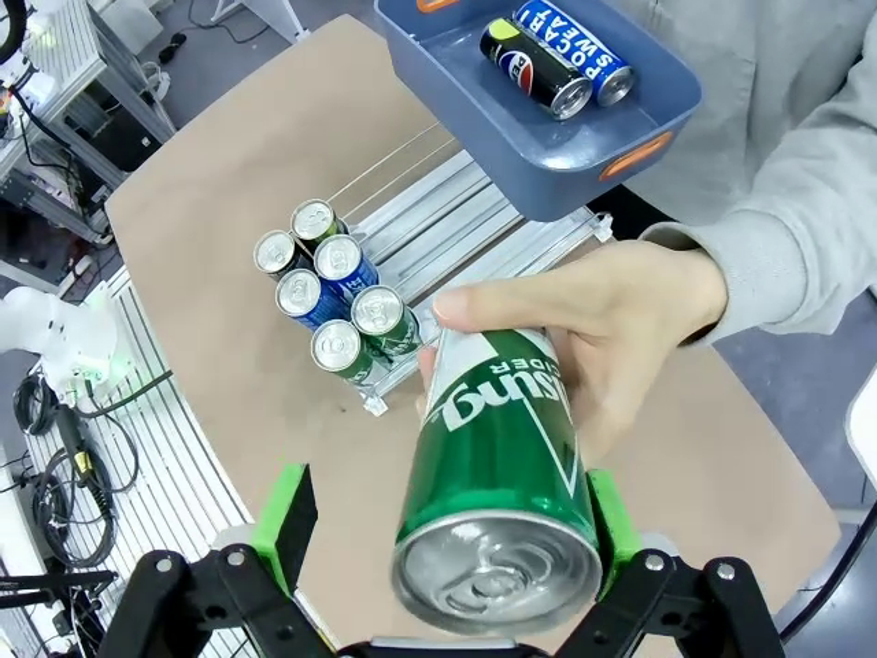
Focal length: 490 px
**please estimate depth for the blue-and-white can at (343, 263)
Measure in cm. Round it.**
50

**In the real world, how wide is the green can at (339, 350), in cm? Round it.**
4

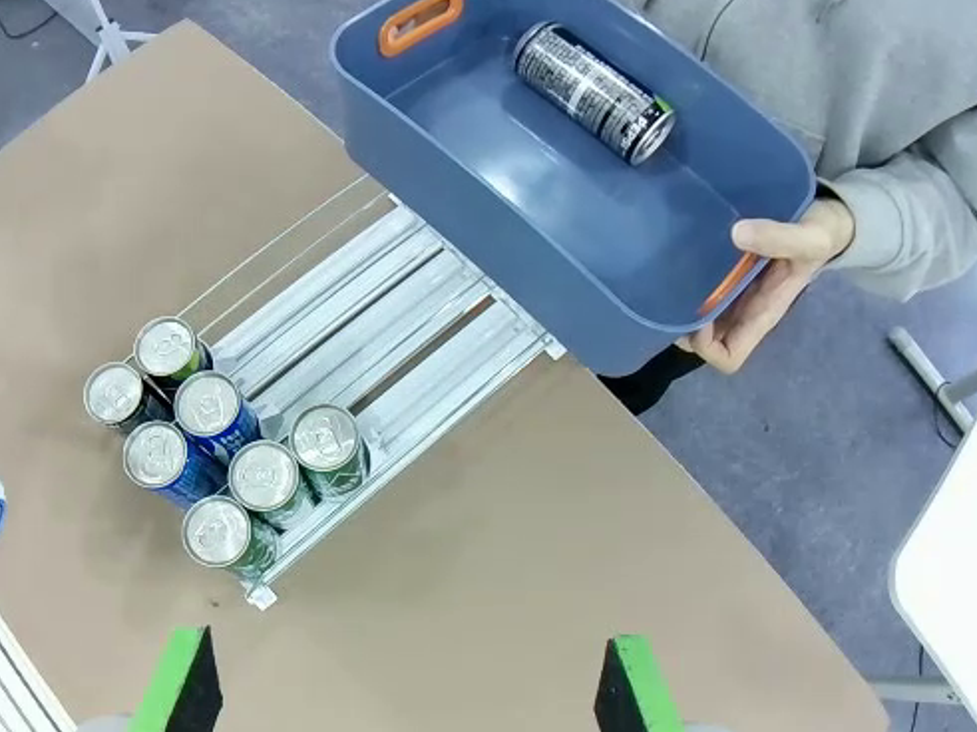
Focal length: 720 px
**please estimate depth for the green can at (329, 446)
Measure in cm. Round it.**
51

